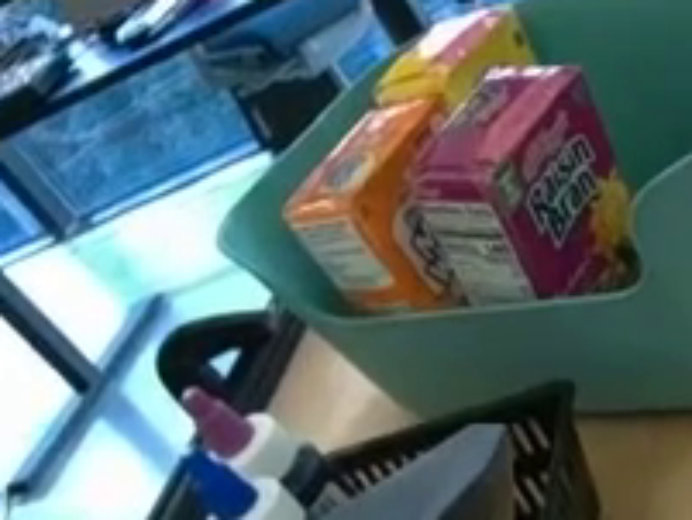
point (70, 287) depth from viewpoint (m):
3.9
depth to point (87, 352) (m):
3.4
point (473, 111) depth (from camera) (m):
0.4
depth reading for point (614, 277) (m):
0.5
